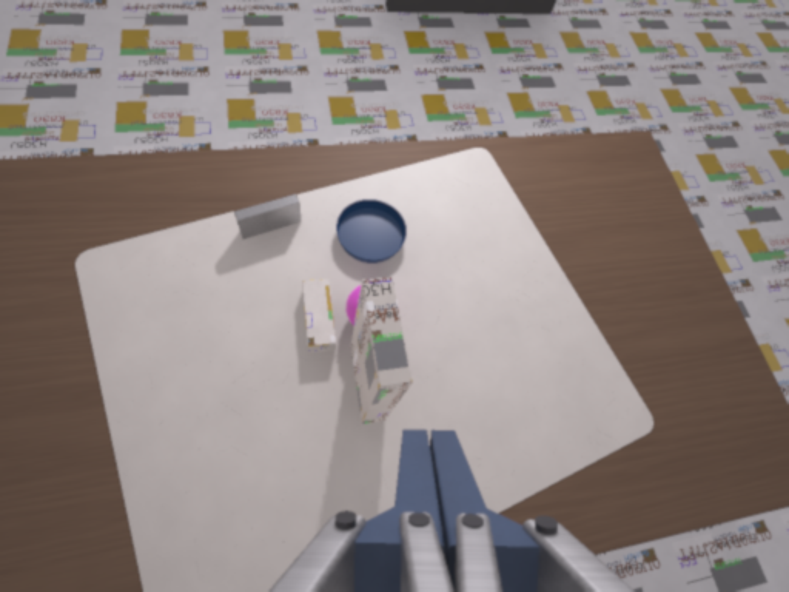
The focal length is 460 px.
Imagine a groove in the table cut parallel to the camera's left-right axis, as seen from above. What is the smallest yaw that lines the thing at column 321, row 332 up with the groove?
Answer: 81°
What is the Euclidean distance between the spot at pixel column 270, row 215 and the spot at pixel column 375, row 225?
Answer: 121 mm
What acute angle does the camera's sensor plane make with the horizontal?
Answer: 25°
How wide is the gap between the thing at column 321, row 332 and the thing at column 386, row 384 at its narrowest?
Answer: 16 mm
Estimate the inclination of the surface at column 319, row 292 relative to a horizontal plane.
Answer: 0°
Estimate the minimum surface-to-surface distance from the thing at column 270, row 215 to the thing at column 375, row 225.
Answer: 41 mm
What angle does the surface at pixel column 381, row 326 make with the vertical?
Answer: 90°
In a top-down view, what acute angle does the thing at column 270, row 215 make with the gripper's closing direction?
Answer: 26°
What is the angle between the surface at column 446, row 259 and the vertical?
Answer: 90°
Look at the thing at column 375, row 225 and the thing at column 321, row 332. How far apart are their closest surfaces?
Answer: 42 mm
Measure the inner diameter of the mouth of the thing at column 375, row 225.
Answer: 79 mm
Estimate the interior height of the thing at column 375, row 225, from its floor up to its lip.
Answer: 14 mm
